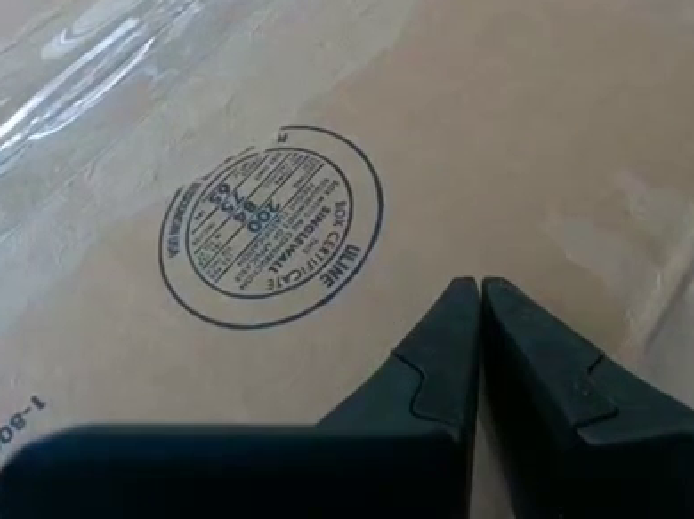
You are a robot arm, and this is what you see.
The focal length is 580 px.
Can you estimate how wide the round printed stamp @ (273,224) actually is?

52 millimeters.

Camera distance of the box @ (388,93)?

147 millimeters.

Give me the range from the camera to the round printed stamp @ (273,224).

131 millimeters.

